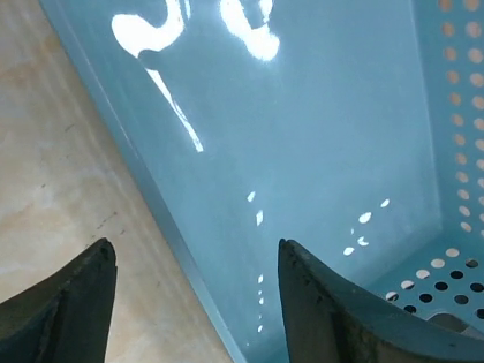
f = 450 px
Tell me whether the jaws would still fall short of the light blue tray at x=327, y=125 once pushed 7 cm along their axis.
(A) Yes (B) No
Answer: A
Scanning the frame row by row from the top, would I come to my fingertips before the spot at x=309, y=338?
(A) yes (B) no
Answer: A
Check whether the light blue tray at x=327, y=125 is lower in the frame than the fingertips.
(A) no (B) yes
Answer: A
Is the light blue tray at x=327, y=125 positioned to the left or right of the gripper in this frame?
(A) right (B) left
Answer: A
